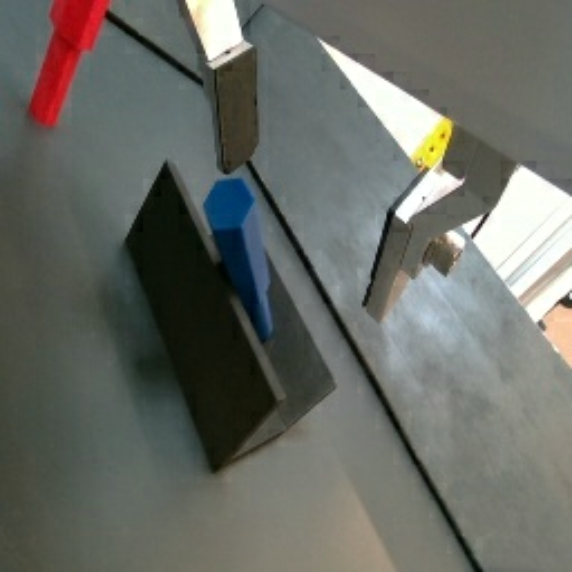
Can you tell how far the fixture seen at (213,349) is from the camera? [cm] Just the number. 17.2
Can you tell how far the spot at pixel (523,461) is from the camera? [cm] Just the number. 34.1
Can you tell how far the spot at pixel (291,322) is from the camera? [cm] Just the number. 23.7
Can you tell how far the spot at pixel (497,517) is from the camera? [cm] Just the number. 32.1
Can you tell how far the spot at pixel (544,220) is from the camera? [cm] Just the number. 47.6
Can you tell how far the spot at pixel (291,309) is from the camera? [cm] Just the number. 24.1
